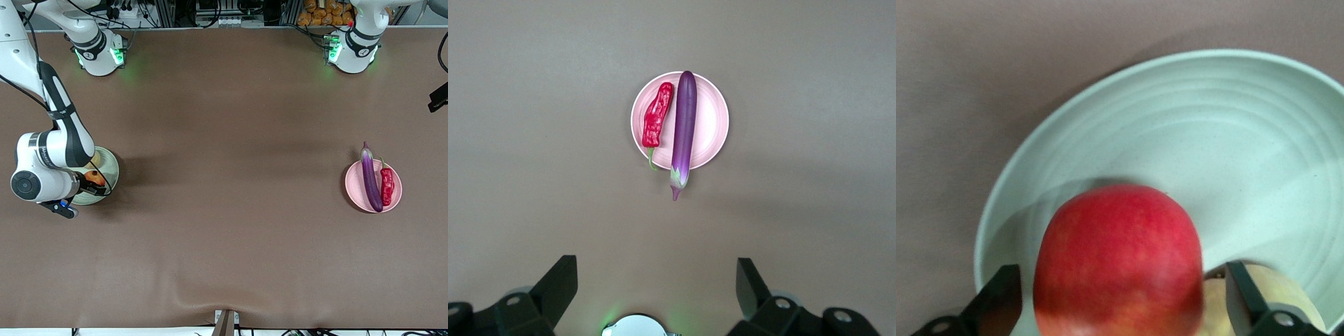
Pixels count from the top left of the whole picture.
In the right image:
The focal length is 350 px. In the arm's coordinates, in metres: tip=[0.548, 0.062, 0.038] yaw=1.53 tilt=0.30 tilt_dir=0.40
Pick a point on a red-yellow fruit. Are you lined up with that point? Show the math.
Red-yellow fruit: pixel (1117, 272)
Going straight down, the gripper lands at: (1118, 227)
Error right in the image: about -0.003 m
Error up in the image: about 0.033 m (measured parallel to the ground, though from here the point appears below the landing spot)
Image right, in the arm's axes = (cos(yaw), sin(yaw)) = (cos(1.53), sin(1.53)) = (0.041, 0.999)
Image up, in the arm's axes = (-sin(yaw), cos(yaw)) = (-0.999, 0.041)
Move = error right * image right + error up * image up = -0.003 * (0.041, 0.999) + 0.033 * (-0.999, 0.041) = (-0.033, -0.002) m
Goal = tip + move = (0.548, 0.062) + (-0.033, -0.002) = (0.515, 0.060) m
Distance to move = sqrt((-0.033)^2 + (-0.002)^2) = 0.033 m
Lined up (within 0.02 m)? 0.033 >= 0.02, so no
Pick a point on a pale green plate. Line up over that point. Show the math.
Pale green plate: pixel (1292, 151)
Going straight down, the gripper lands at: (1118, 227)
Error right in the image: about 0.094 m
Error up in the image: about 0.041 m
Image right, in the arm's axes = (cos(yaw), sin(yaw)) = (cos(1.53), sin(1.53)) = (0.041, 0.999)
Image up, in the arm's axes = (-sin(yaw), cos(yaw)) = (-0.999, 0.041)
Move = error right * image right + error up * image up = 0.094 * (0.041, 0.999) + 0.041 * (-0.999, 0.041) = (-0.037, 0.096) m
Goal = tip + move = (0.548, 0.062) + (-0.037, 0.096) = (0.511, 0.158) m
Distance to move = sqrt((-0.037)^2 + 0.096^2) = 0.103 m
Lined up before the move (within 0.02 m)? 0.103 >= 0.02, so no
